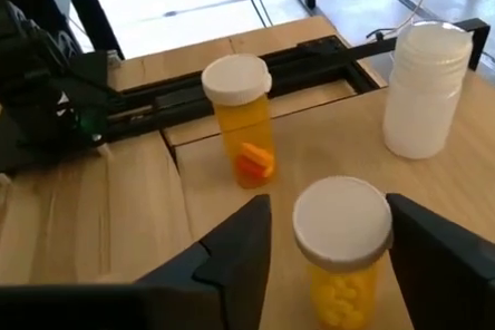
Operator: With pixel x increasing to the right, is the white-capped amber bottle at [342, 252]'s x-coordinate minus the image centre's x negative or positive?
Robot: positive
Operator: Which way should the gripper drift, left or right, to bump into the white-capped amber bottle at [342, 252]?
Robot: right
Operator: Suppose someone stood far beyond both objects, looking straight back toward the camera. Which would be farther from them, the white bottle at [424, 87] or the white-capped amber bottle at [342, 252]?
Robot: the white-capped amber bottle
Operator: Towing the white-capped amber bottle at [342, 252] and the white bottle at [424, 87] away from the lens together, is the white-capped amber bottle at [342, 252] the trailing one?
Robot: yes
